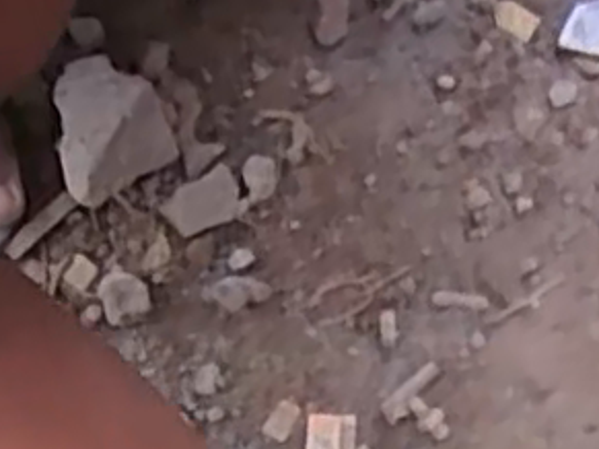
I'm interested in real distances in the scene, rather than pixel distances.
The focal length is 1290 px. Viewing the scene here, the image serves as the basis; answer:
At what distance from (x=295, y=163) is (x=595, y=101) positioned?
165 millimetres

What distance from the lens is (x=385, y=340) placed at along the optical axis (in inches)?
26.58

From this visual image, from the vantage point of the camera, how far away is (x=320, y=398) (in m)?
0.66

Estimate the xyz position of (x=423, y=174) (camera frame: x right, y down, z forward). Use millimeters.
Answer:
(65, -27, 699)

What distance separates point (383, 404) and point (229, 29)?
0.22 meters

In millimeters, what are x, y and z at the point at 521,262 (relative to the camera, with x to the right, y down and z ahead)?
(116, 20, 688)

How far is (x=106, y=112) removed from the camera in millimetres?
648

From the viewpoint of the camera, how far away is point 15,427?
382 millimetres

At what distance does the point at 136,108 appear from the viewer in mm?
651

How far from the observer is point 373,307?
0.68 m

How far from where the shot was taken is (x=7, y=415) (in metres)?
0.38

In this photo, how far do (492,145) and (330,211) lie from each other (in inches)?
3.74

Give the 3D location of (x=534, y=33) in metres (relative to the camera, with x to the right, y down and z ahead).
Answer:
(0.127, -0.104, 0.718)

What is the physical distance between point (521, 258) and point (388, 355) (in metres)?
0.09

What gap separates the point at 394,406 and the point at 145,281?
0.14 metres

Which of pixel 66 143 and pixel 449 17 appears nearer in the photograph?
pixel 66 143

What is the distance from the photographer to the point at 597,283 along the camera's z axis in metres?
0.69

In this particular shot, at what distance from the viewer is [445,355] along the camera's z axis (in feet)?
2.20

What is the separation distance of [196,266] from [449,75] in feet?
0.57
